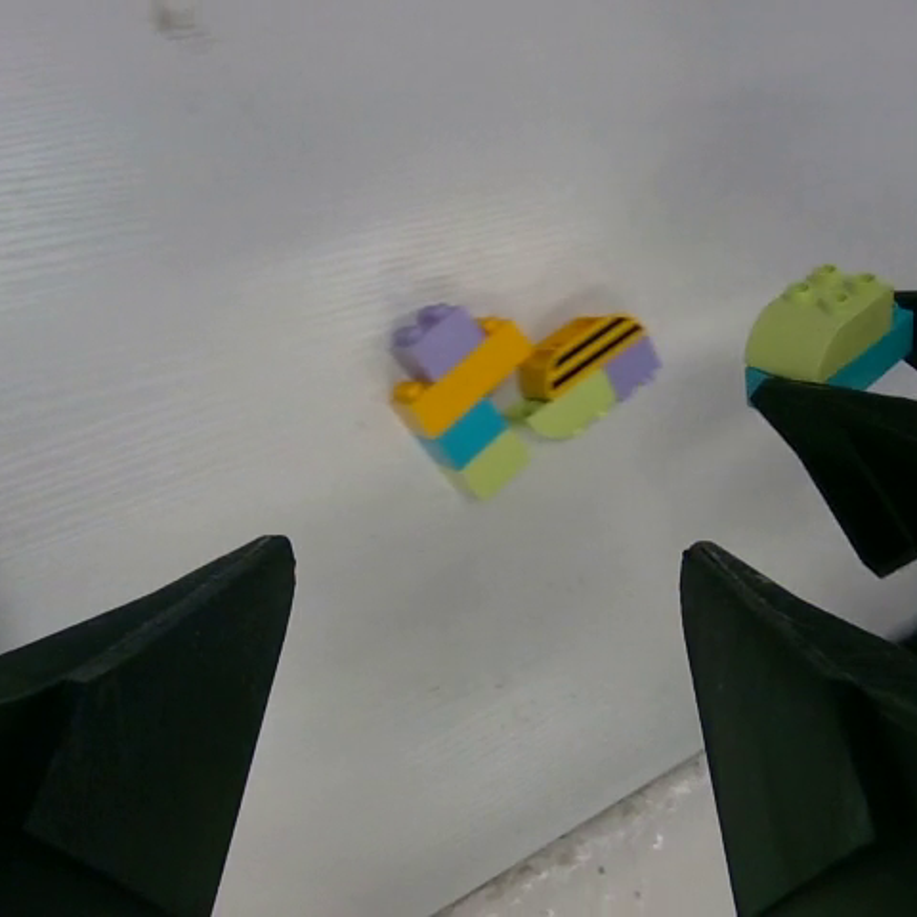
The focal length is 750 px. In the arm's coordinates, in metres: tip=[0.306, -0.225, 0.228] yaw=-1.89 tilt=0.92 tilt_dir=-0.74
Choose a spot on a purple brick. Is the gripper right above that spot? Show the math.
Purple brick: at (442, 335)
Going straight down, the gripper lands at: (275, 476)
Offset right in the picture ≈ 0.064 m
Offset up in the picture ≈ 0.062 m
Picture right, in the arm's axes = (cos(yaw), sin(yaw)) = (cos(-1.89), sin(-1.89)) = (-0.314, -0.949)
Picture up, in the arm's axes = (-sin(yaw), cos(yaw)) = (0.949, -0.314)
Move = offset right × picture right + offset up × picture up = 0.064 × (-0.314, -0.949) + 0.062 × (0.949, -0.314) = (0.039, -0.080) m
Goal = tip + move = (0.306, -0.225) + (0.039, -0.080) = (0.345, -0.305) m
Distance to move = √(0.039² + (-0.080)²) = 0.089 m
Lined up (within 0.02 m)? 0.089 ≥ 0.02, so no
